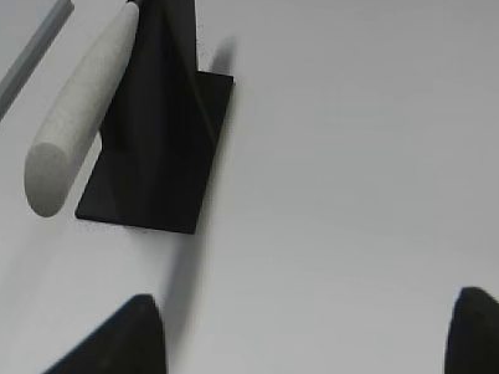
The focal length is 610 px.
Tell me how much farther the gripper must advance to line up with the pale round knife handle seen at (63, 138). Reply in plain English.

14.2 cm more.

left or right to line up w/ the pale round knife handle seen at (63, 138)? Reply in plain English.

Left, that's it.

